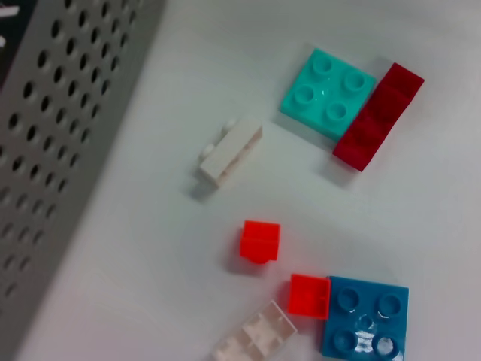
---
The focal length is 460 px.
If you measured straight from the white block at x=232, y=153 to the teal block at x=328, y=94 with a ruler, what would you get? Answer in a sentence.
In the real scene, the white block at x=232, y=153 and the teal block at x=328, y=94 are separated by 5 cm, point to point.
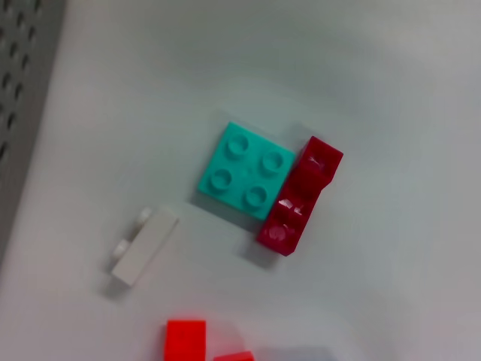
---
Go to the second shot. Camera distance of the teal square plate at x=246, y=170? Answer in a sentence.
The teal square plate at x=246, y=170 lies at roughly 19 cm from the camera.
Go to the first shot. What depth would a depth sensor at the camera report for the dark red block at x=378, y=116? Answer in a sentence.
The picture puts the dark red block at x=378, y=116 at a depth of 20 cm.
